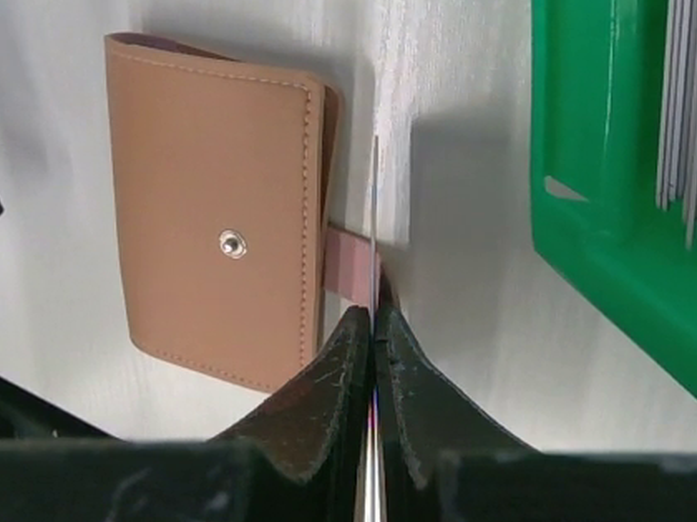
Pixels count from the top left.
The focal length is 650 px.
**Question:** Compute the depth of pixel (231,246) in camera coordinates. Use cm. Reply in plain English.
**Answer:** It's about 19.2 cm away.

**Question:** Quick check: how far is pixel (282,10) from pixel (102,357) in cm? Reply in plain English.
**Answer:** My estimate is 17.9 cm.

**Question:** For the log: distance between pixel (231,246) and pixel (384,158) in cm? Reply in plain English.
**Answer:** About 5.3 cm apart.

**Question:** What's the range from the camera to pixel (102,357) in cm? Reply in plain English.
**Answer:** It's 28.5 cm away.

**Question:** Roughly how far is pixel (214,232) from pixel (565,380) in the actual scene in cm? Reply in plain English.
**Answer:** I get 10.7 cm.

**Question:** Looking at this photo, what's the depth of pixel (62,347) in cm? Reply in plain English.
**Answer:** Maybe 30.0 cm.

**Question:** How far away from the viewer does pixel (214,232) sit in cm? Reply in plain English.
**Answer:** Estimated at 19.4 cm.

